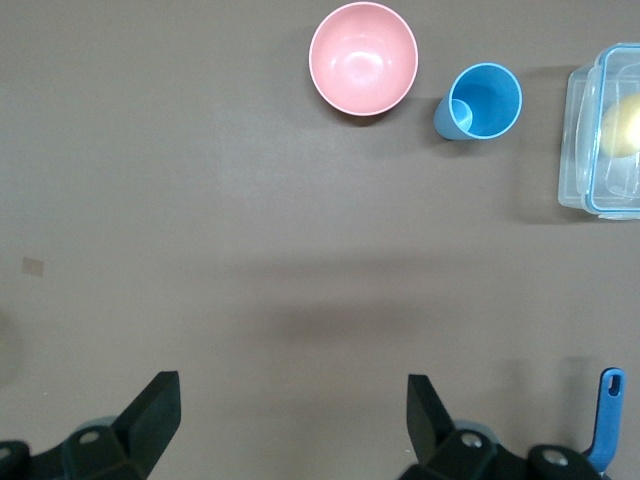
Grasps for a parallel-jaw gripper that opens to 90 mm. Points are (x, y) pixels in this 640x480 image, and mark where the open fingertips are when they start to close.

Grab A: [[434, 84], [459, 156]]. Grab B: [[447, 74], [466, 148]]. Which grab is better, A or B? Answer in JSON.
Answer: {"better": "B", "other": "off_balance"}

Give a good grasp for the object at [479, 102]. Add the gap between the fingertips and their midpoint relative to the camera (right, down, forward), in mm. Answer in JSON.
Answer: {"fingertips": [[440, 87], [471, 147]], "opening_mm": 90, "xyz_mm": [181, -167, 521]}

